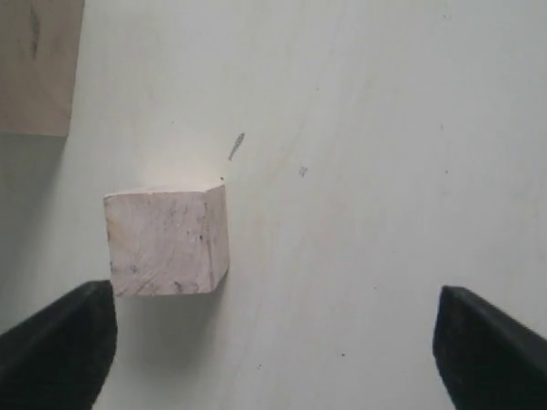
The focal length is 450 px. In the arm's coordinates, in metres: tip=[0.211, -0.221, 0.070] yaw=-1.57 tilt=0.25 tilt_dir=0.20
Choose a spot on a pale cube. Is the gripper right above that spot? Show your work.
Pale cube: pixel (33, 63)
Going straight down, the gripper lands at: (288, 245)
Error right in the image ≈ -0.097 m
Error up in the image ≈ 0.077 m
Image right, in the arm's axes = (cos(yaw), sin(yaw)) = (cos(-1.57), sin(-1.57)) = (0.001, -1.000)
Image up, in the arm's axes = (-sin(yaw), cos(yaw)) = (1.000, 0.001)
Move = error right · image right + error up · image up = -0.097 · (0.001, -1.000) + 0.077 · (1.000, 0.001) = (0.077, 0.097) m
Target = tip + move = (0.211, -0.221) + (0.077, 0.097) = (0.288, -0.124) m
Distance to move = √(0.077² + 0.097²) = 0.124 m
Lined up (within 0.02 m)? 0.124 ≥ 0.02, so no
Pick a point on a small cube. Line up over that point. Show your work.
Small cube: pixel (163, 240)
Going straight down, the gripper lands at: (288, 245)
Error right in the image ≈ -0.045 m
Error up in the image ≈ 0.010 m
Image right, in the arm's axes = (cos(yaw), sin(yaw)) = (cos(-1.57), sin(-1.57)) = (0.001, -1.000)
Image up, in the arm's axes = (-sin(yaw), cos(yaw)) = (1.000, 0.001)
Move = error right · image right + error up · image up = -0.045 · (0.001, -1.000) + 0.010 · (1.000, 0.001) = (0.010, 0.045) m
Target = tip + move = (0.211, -0.221) + (0.010, 0.045) = (0.221, -0.176) m
Distance to move = √(0.010² + 0.045²) = 0.046 m
Lined up already (within 0.02 m)? 0.046 ≥ 0.02, so no
